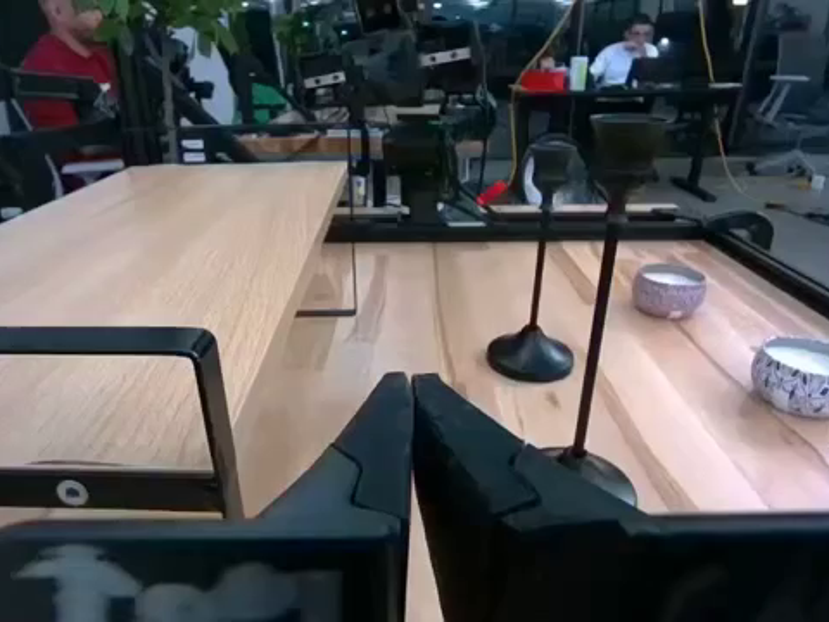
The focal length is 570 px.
Quick one: gripper-relative move to the candle stick holder @ (x=629, y=132), all three components?
You'd move 96 mm right, 43 mm up and 142 mm forward.

Is the blue patterned bowl @ (x=809, y=372) at a distance of less than 200 mm from the tips of the gripper fingers?
no

